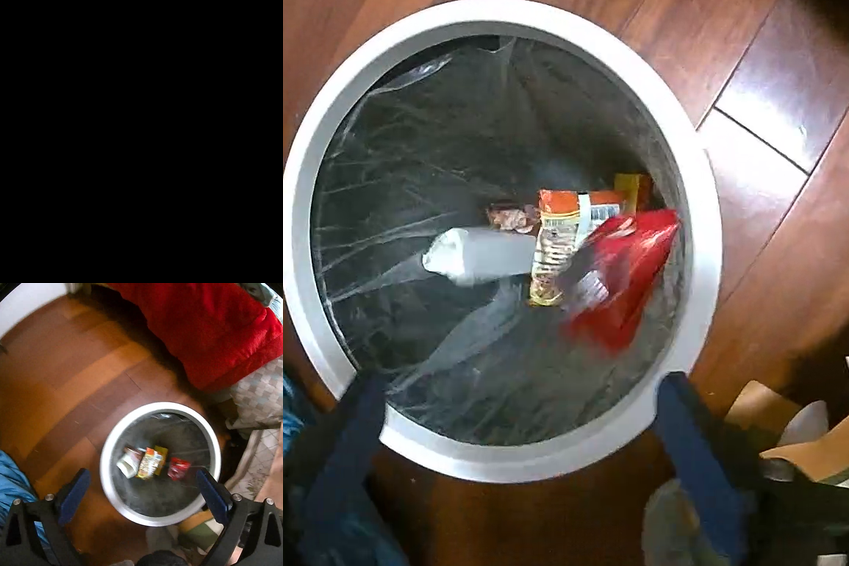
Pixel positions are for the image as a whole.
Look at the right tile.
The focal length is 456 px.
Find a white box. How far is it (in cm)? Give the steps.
Location: (479, 255)
Edge pixels: (479, 227), (479, 283)
Apparent size = 283 - 227 = 56 px
Physical size ≈ 4.3 cm
Distance = focal length × physical size / apparent size = 456 × 4.3 / 56 = 35.0 cm
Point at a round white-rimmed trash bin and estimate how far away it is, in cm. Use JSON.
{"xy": [302, 230], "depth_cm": 24.4}
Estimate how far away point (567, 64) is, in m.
0.199
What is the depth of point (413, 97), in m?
0.246
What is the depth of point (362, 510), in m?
0.487
